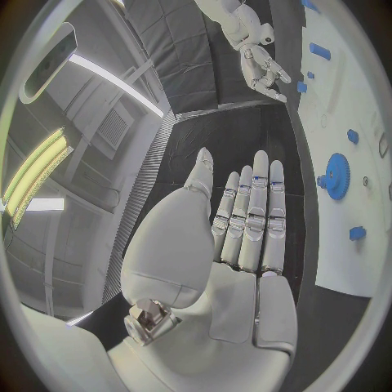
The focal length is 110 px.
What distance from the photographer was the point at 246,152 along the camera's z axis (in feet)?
2.67

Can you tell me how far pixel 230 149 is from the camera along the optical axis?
896 millimetres

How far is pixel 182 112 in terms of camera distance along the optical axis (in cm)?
131.9

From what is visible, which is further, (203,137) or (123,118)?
(123,118)

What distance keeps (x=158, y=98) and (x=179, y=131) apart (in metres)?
1.34

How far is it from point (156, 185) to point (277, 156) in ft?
3.82

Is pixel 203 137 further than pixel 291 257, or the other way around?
pixel 203 137

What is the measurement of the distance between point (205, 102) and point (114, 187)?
69.04 inches

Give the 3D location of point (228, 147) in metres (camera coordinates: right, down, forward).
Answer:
(0.276, -0.352, 0.908)

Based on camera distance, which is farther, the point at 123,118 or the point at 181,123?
the point at 123,118

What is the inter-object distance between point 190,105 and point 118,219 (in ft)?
5.13

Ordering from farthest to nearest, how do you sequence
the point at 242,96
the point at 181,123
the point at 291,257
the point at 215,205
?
1. the point at 181,123
2. the point at 242,96
3. the point at 215,205
4. the point at 291,257

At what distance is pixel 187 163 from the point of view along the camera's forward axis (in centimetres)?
105.8

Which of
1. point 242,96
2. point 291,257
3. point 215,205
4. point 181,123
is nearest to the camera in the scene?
point 291,257

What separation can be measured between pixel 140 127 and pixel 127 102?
56.4 centimetres

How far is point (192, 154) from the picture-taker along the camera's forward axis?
1.08 meters

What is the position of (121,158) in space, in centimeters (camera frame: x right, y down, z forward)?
(-144.2, -60.0, 175.9)

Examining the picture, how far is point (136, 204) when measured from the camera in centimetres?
123.8

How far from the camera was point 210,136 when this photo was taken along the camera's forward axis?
105.5cm

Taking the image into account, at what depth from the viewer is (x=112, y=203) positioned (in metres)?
1.46

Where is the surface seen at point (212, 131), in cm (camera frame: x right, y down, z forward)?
(15.8, -54.9, 107.2)

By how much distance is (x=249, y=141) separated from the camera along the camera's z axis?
836 millimetres

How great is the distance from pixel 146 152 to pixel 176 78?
38.79 inches
